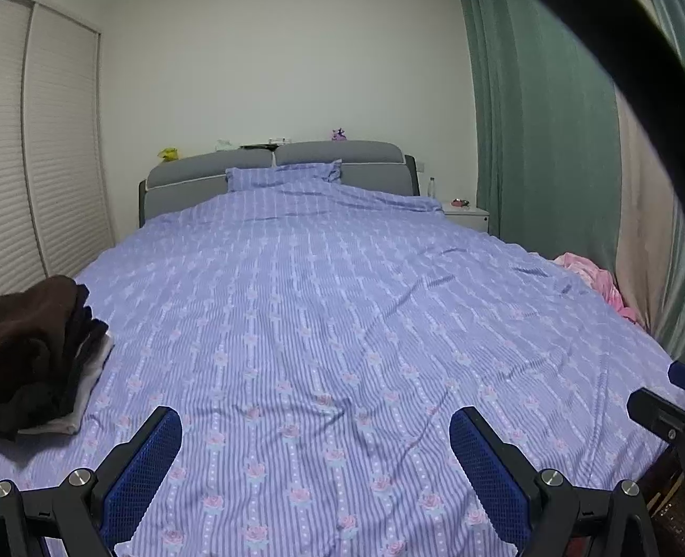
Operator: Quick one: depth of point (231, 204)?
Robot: Point (231, 204) sits about 161.5 centimeters away.
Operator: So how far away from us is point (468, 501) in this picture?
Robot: 27.8 centimeters or so.
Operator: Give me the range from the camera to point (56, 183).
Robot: 137.7 centimeters.
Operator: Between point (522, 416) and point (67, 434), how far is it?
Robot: Somewhere around 66.4 centimeters.
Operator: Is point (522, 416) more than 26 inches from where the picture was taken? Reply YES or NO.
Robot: NO
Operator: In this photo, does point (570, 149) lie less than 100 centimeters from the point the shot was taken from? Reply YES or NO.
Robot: NO
